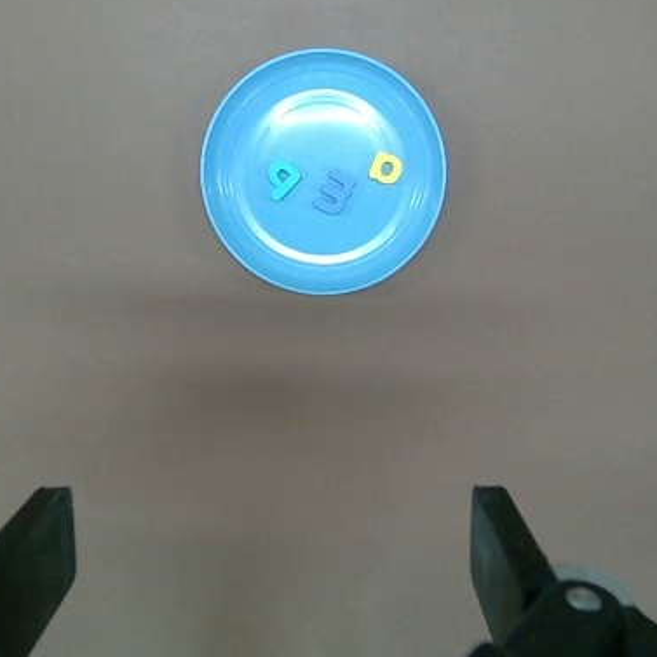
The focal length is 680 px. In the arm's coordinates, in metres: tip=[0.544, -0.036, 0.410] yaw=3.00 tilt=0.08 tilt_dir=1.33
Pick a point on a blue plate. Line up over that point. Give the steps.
Blue plate: pixel (321, 164)
Spot straight below the gripper: (309, 236)
Offset right in the picture ≈ 0.012 m
Offset up in the picture ≈ 0.060 m
Picture right, in the arm's axes = (cos(yaw), sin(yaw)) = (cos(3.00), sin(3.00)) = (-0.990, 0.141)
Picture up, in the arm's axes = (-sin(yaw), cos(yaw)) = (-0.141, -0.990)
Move = offset right × picture right + offset up × picture up = 0.012 × (-0.990, 0.141) + 0.060 × (-0.141, -0.990) = (-0.020, -0.058) m
Target = tip + move = (0.544, -0.036) + (-0.020, -0.058) = (0.524, -0.094) m
Length of the move = √((-0.020)² + (-0.058)²) = 0.061 m
Lined up before the move (within 0.02 m)? 0.061 ≥ 0.02, so no
